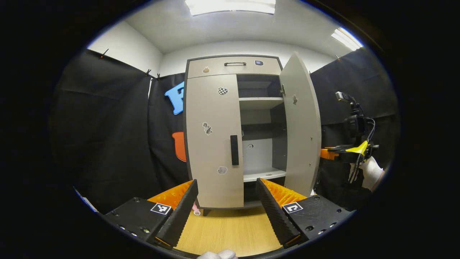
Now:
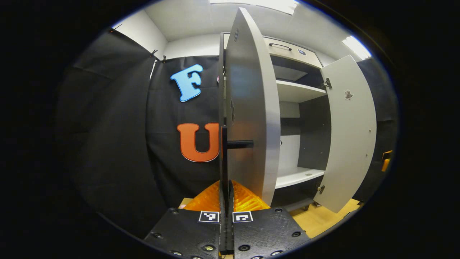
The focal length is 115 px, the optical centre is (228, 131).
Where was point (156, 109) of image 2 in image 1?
[155, 121]
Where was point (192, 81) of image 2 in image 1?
[181, 97]
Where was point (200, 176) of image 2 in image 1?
hidden
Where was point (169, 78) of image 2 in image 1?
[163, 95]
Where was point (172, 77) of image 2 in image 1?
[166, 93]
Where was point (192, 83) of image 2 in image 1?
[181, 98]
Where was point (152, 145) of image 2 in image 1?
[154, 148]
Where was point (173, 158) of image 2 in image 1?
[170, 158]
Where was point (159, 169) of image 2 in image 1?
[160, 167]
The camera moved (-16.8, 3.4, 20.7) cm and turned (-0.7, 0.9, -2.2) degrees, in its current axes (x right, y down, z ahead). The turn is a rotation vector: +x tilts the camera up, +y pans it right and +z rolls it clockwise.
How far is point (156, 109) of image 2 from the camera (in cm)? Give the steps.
Same point in image 1: (155, 121)
Lens distortion: too large to triangulate
Depth ≈ 69.9 cm
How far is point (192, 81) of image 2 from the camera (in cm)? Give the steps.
Same point in image 1: (181, 97)
Lens distortion: too large to triangulate
Depth ≈ 73.9 cm
